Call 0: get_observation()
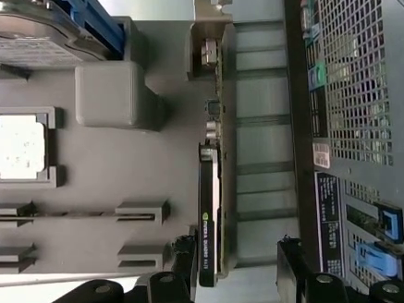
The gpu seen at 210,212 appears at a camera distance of 9.0 in.
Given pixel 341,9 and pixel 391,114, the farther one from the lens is pixel 341,9.
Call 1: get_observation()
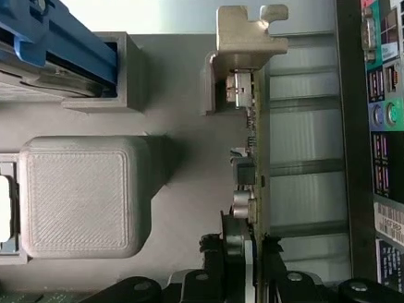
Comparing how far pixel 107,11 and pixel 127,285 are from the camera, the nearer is pixel 127,285.
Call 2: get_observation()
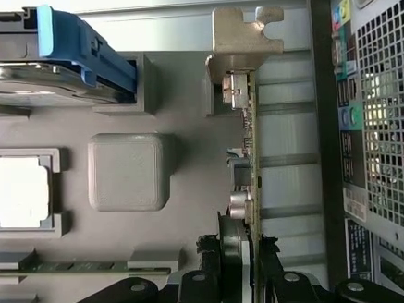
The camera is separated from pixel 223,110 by 9.8 in.
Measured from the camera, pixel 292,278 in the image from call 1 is 4.1 in away.
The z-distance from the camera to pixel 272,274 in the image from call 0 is 12.2 in.
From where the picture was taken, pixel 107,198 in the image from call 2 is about 5.3 in away.
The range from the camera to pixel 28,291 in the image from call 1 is 9.0 in.
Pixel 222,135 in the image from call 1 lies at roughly 8.8 in from the camera.
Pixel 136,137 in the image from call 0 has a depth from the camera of 11.9 in.
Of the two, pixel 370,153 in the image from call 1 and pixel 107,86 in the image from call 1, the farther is pixel 370,153 in the image from call 1.
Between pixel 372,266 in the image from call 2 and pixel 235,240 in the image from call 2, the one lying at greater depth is pixel 372,266 in the image from call 2.
